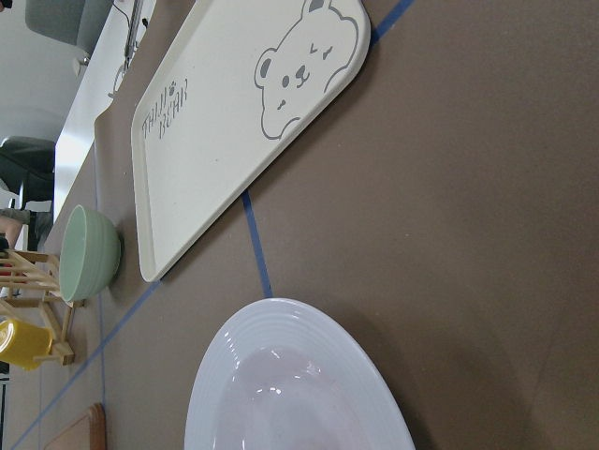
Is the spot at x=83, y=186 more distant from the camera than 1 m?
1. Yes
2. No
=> 2.
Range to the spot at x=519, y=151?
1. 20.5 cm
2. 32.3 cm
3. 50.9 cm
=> 1.
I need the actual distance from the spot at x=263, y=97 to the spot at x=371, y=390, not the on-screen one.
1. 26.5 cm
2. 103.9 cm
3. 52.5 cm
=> 1.
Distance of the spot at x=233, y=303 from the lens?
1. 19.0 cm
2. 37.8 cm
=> 2.
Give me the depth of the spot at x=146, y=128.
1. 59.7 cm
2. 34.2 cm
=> 1.
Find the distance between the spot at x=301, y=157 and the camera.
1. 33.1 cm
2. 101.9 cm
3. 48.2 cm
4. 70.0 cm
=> 1.
